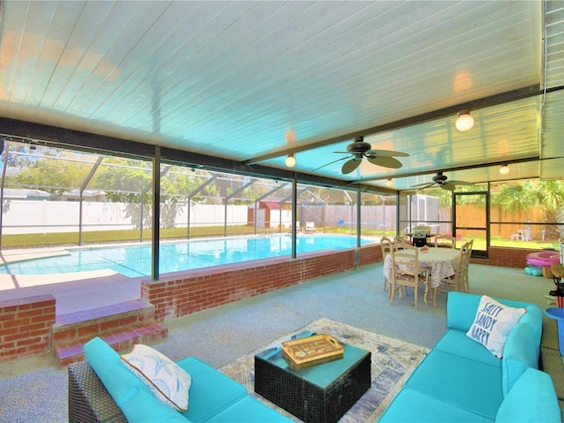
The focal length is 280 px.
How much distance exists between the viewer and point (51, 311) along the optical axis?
3132 mm

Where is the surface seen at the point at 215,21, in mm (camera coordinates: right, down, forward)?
(-362, -1053, 1593)

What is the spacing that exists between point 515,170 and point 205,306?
7.31 m

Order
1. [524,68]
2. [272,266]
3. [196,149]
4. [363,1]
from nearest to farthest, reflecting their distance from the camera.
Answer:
1. [363,1]
2. [524,68]
3. [196,149]
4. [272,266]

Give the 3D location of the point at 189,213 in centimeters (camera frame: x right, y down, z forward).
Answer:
(-373, 10, 1168)

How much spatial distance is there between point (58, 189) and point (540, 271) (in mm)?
13218

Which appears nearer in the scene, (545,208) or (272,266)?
(272,266)

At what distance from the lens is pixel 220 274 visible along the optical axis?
15.2ft

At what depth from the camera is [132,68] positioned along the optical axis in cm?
210

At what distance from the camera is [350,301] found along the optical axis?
190 inches

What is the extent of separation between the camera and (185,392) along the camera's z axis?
156cm

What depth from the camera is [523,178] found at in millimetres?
7479

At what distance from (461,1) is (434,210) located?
10210 millimetres

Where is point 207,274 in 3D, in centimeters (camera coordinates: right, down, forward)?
(-116, 98, 449)

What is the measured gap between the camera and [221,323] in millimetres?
3924

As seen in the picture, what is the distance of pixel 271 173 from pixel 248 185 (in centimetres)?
480

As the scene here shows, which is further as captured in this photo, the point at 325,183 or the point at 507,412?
the point at 325,183

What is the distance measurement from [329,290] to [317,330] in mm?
1997

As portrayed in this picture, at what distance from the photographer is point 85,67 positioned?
82.0 inches

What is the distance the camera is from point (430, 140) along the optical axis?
411 centimetres

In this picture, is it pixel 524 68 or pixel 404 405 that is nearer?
pixel 404 405

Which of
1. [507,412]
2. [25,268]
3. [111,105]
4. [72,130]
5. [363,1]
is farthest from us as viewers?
[25,268]

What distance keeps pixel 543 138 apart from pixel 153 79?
4.51m
